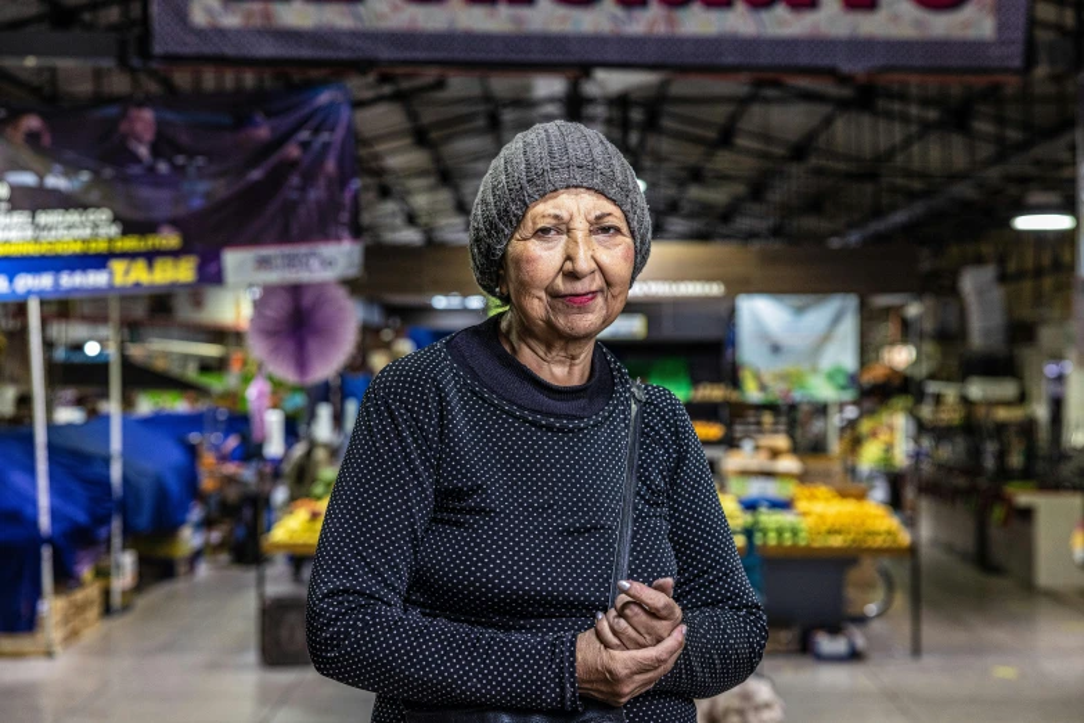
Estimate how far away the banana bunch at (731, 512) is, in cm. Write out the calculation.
Edge pixels: (726, 492), (741, 531)
Real size ≈ 26.3 cm
Apparent size = √((741 - 726)² + (531 - 492)²) = 42 px
Focal length ≈ 1190 px
Depth = focal length · real size / apparent size = 1190 · 26.3 / 42 = 745.2 cm
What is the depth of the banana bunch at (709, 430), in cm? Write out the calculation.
Edge pixels: (693, 428), (726, 428)
Real size ≈ 31.7 cm
Apparent size = 726 - 693 = 33 px
Depth = focal length · real size / apparent size = 1190 · 31.7 / 33 = 1143.1 cm
